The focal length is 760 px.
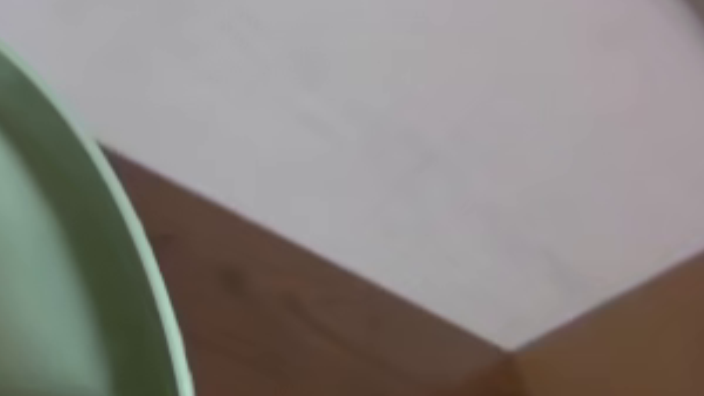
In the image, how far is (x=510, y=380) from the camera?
91.2 centimetres

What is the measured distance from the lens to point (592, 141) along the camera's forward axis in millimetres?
715

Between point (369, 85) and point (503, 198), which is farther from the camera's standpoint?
point (503, 198)

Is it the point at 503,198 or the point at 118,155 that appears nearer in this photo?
the point at 118,155

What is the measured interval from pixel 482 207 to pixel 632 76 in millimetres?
166

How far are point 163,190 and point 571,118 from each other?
346 mm

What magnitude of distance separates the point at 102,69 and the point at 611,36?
387 mm

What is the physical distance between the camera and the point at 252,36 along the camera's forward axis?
0.55 metres

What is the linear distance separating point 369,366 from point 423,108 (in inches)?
9.15

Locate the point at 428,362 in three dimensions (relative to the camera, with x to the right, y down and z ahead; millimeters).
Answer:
(71, 163, 788)

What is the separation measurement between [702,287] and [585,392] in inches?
6.30

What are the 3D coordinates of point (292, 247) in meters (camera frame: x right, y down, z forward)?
(-0.058, 0.046, 0.713)

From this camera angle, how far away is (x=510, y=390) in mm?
895

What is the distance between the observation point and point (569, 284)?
87.0 centimetres

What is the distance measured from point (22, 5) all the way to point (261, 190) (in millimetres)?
260

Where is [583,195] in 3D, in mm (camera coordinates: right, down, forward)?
(207, -2, 766)

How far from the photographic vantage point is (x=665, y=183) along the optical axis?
779 millimetres

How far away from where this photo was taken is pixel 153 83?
1.829ft

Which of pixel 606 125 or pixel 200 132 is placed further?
pixel 606 125

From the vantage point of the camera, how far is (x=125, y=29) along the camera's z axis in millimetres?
519

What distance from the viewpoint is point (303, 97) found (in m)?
0.60
